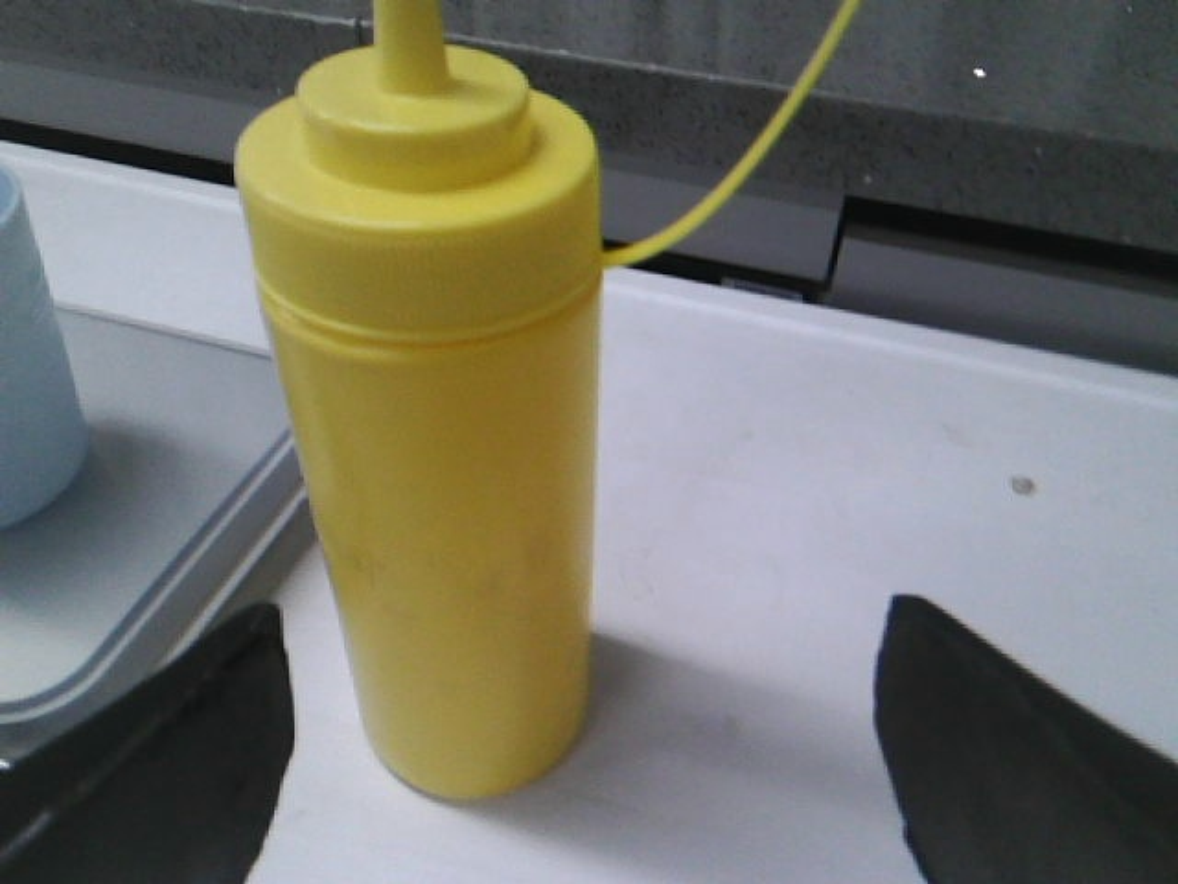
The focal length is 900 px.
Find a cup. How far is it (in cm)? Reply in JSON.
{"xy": [43, 428], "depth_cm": 24.5}
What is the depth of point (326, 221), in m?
0.133
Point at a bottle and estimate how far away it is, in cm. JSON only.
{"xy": [418, 188], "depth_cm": 13.8}
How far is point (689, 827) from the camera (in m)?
0.231
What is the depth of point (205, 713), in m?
0.091
